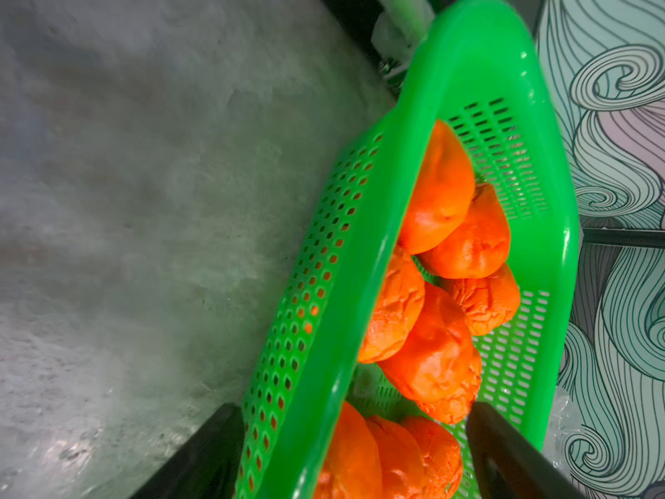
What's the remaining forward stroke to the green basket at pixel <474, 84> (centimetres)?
10.7 centimetres
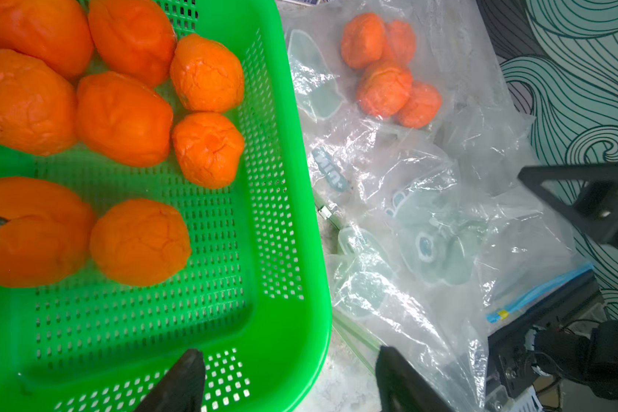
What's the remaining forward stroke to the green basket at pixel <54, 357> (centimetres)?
6.3 centimetres
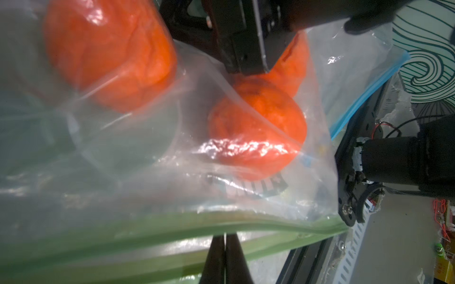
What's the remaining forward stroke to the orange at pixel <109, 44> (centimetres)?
1.9 centimetres
